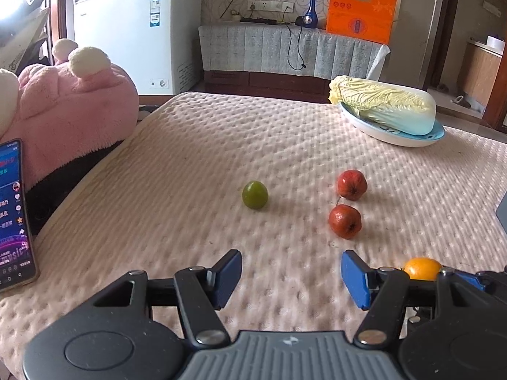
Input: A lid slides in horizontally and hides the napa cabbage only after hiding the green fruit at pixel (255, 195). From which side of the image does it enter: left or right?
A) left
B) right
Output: A
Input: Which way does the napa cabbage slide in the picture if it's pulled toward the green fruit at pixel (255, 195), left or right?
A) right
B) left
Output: B
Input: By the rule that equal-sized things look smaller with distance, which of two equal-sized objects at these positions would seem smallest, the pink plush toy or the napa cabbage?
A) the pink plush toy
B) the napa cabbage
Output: B
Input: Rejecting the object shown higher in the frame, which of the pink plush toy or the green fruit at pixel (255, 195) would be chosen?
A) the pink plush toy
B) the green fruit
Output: B
